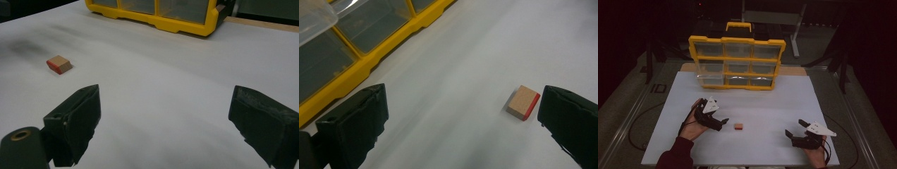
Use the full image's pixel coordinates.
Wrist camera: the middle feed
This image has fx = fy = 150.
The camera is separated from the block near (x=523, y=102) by 175mm.
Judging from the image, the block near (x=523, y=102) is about 37mm long.
